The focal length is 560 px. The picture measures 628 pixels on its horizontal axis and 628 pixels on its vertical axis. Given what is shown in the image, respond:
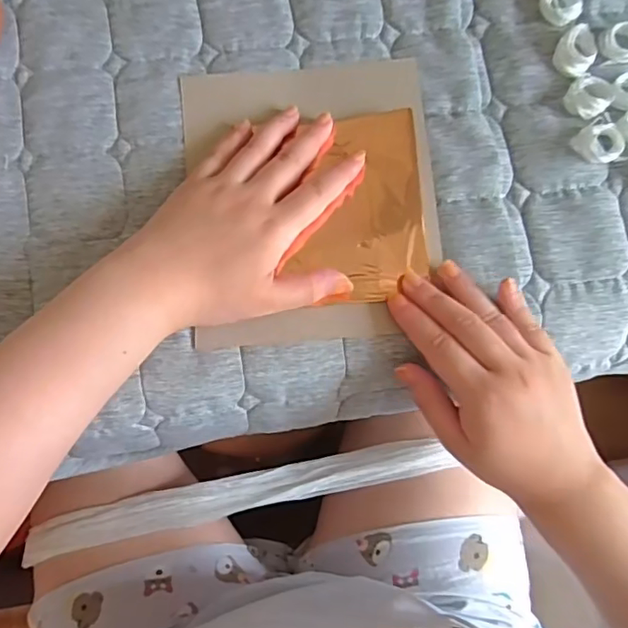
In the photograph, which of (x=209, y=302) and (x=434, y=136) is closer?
(x=209, y=302)

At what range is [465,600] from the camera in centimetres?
49.8

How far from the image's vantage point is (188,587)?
0.505 meters

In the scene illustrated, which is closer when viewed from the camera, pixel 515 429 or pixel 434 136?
pixel 515 429

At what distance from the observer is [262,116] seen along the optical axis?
39.5 cm

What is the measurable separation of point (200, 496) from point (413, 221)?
0.348m

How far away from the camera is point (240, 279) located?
1.104ft

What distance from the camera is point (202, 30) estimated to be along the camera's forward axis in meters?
0.414

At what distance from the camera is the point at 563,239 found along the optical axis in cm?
38.5

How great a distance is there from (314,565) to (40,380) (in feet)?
1.242

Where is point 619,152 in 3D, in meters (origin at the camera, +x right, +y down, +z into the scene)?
(0.196, -0.102, 0.389)

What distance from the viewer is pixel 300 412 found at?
0.389 m

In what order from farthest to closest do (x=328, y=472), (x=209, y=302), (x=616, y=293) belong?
1. (x=328, y=472)
2. (x=616, y=293)
3. (x=209, y=302)

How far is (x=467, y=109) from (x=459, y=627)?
12.95 inches

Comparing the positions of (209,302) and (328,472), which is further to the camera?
(328,472)

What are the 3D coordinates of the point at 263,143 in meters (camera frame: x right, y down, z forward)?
(-0.036, -0.110, 0.381)

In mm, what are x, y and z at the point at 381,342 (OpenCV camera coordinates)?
(42, 21, 369)

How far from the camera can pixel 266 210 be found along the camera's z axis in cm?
35.6

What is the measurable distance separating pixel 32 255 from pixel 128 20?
7.31 inches

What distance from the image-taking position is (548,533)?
0.361m

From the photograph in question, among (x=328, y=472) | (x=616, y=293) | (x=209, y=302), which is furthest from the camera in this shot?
(x=328, y=472)

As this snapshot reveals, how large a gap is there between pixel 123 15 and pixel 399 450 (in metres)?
0.440

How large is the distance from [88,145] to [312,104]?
0.157 metres
